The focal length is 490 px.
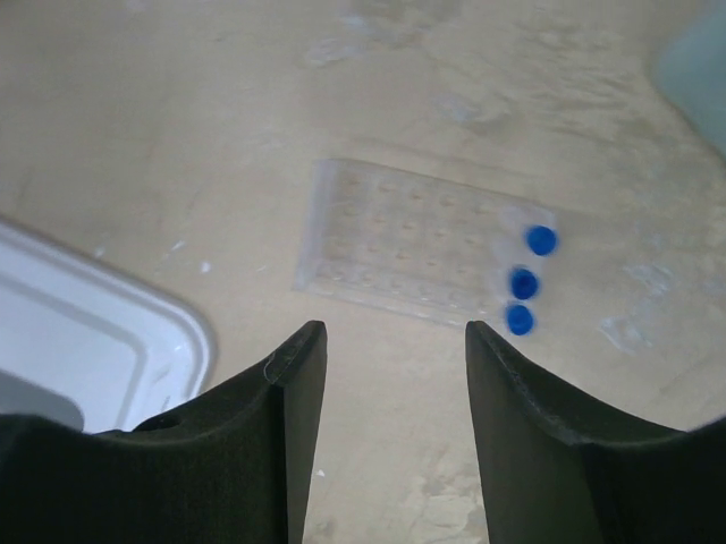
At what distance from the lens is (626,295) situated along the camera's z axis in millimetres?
294

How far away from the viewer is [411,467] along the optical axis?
0.341m

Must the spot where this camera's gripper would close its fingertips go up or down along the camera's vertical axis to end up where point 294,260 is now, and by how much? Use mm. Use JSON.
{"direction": "up", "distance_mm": 25}

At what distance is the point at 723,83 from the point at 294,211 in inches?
8.93

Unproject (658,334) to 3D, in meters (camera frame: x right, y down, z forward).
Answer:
(0.188, 0.040, 0.297)

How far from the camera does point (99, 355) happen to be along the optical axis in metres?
0.336

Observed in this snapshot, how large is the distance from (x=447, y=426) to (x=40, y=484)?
1.039ft

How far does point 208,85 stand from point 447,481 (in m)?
0.301

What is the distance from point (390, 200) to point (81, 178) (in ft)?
0.640

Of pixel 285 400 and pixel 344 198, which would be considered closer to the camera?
pixel 285 400

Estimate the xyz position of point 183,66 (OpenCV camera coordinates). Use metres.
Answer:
(-0.105, -0.121, 0.298)

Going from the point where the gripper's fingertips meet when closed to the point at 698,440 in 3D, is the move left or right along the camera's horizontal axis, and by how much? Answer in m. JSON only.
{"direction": "right", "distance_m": 0.017}

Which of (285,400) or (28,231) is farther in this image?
(28,231)

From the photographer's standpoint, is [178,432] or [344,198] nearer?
[178,432]

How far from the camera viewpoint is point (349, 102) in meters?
0.290

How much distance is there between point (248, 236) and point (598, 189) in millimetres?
215

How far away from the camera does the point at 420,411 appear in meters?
0.330

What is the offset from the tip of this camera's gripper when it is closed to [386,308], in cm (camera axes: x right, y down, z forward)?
(0.5, 0.6, 16.7)

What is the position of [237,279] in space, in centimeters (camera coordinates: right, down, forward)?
(-8.0, 0.5, 32.4)

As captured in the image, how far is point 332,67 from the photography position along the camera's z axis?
0.287 metres

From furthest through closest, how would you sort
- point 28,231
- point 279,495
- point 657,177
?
1. point 28,231
2. point 657,177
3. point 279,495

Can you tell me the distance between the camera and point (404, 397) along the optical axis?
329 mm

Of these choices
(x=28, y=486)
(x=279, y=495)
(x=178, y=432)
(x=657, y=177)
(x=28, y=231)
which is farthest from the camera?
(x=28, y=231)

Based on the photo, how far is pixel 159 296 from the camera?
0.333m

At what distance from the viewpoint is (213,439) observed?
0.064 meters

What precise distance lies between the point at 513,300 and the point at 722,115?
0.480 feet

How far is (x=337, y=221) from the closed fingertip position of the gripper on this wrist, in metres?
0.167
